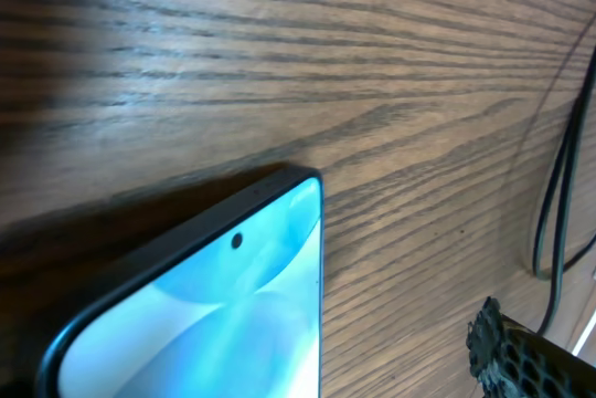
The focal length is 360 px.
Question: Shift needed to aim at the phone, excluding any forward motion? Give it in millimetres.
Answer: left by 25, up by 17

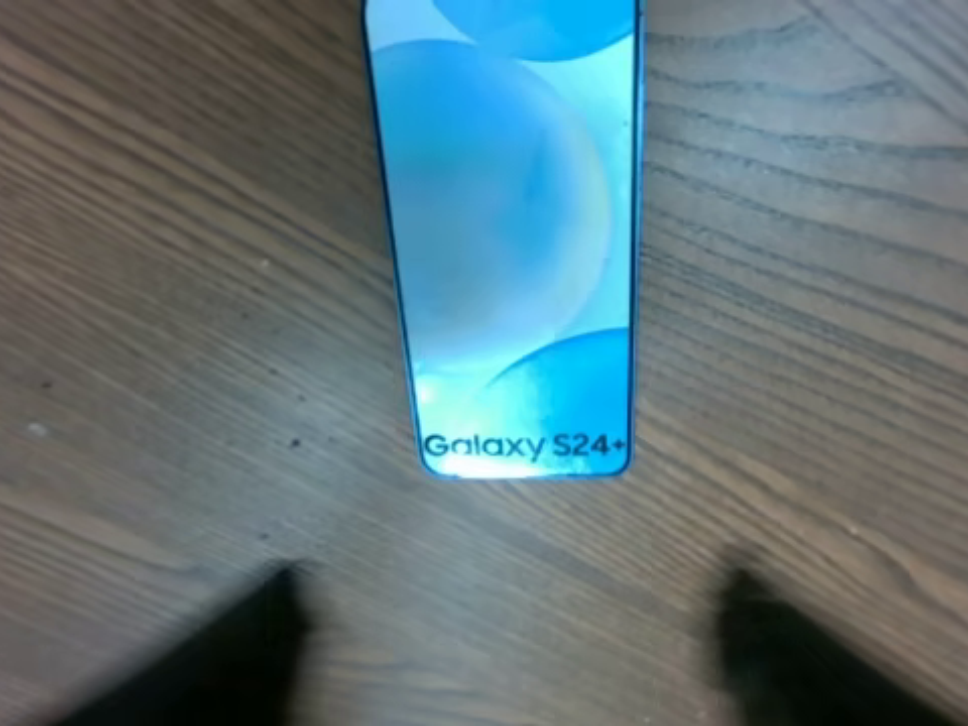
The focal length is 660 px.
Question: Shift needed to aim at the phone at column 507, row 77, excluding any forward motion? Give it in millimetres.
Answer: left by 4, up by 64

